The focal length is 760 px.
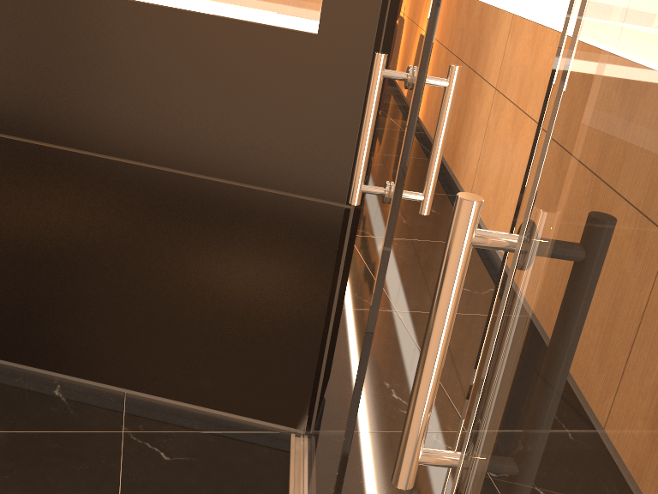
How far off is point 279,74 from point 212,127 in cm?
28

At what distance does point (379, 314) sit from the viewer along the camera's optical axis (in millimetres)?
3871

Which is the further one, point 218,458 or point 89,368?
point 89,368

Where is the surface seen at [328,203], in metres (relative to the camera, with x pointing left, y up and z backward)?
(0.00, 0.14, -2.47)

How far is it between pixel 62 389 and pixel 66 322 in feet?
0.91

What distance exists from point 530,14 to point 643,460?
4746mm

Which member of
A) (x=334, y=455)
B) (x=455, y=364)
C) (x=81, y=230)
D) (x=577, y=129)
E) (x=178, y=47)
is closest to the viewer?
(x=577, y=129)

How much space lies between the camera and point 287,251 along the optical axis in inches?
100

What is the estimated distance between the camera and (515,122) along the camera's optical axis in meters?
4.75

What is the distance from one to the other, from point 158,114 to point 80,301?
0.77 m

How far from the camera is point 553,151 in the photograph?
23.2 inches

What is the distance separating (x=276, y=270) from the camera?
8.46 ft

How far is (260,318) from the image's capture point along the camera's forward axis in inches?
104

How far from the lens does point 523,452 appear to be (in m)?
0.57

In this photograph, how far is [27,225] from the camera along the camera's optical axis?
2.67 m

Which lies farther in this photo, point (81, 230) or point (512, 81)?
point (512, 81)

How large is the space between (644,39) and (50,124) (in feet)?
7.75

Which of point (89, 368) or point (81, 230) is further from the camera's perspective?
point (89, 368)

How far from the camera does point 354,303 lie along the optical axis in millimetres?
1890

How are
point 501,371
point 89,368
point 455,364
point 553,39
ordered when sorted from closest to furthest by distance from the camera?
point 501,371 → point 89,368 → point 455,364 → point 553,39

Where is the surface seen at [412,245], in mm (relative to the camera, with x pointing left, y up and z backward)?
(-532, 9, -4834)

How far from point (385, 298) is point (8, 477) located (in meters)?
2.15

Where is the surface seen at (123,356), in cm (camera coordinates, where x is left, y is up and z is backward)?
(75, -40, -280)
